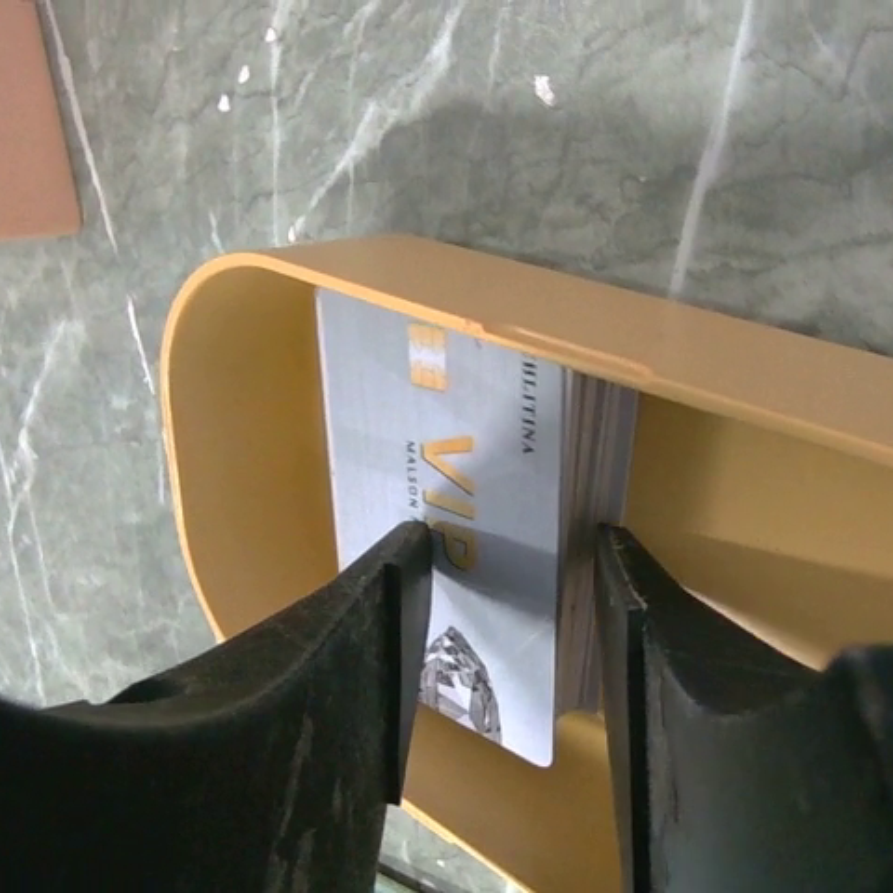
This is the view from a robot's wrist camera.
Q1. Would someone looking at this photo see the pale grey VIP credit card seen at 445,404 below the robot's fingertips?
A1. no

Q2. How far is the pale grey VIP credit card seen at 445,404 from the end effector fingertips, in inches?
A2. 1.2

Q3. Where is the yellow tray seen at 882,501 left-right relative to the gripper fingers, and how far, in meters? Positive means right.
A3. 0.058

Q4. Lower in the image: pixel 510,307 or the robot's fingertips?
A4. the robot's fingertips

